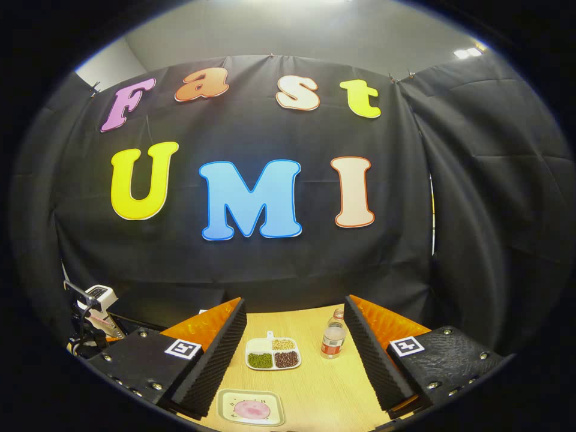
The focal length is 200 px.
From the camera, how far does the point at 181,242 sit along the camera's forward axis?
58.1 cm

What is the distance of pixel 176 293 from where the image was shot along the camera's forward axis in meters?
0.52

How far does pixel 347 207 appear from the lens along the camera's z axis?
67.1cm

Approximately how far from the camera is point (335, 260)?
0.68 meters

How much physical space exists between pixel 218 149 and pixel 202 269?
476 mm

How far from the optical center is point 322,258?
2.202 feet

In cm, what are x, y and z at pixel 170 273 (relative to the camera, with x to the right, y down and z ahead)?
(-43.1, 23.7, 57.5)

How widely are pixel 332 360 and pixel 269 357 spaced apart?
181 millimetres

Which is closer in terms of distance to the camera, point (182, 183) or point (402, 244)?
point (182, 183)

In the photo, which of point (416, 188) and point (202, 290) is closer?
point (202, 290)

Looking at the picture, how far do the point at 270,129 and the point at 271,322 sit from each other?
0.80m

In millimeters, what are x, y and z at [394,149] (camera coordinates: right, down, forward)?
(464, -334, 699)

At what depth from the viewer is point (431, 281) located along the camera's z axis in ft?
2.27

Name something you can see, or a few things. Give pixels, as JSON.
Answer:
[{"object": "food tray", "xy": [250, 408]}, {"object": "table", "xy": [321, 384]}]

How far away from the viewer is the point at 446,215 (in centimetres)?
61.5

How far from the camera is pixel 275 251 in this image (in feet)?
2.10

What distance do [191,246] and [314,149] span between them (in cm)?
57.9

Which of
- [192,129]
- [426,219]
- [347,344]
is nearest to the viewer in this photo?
[347,344]
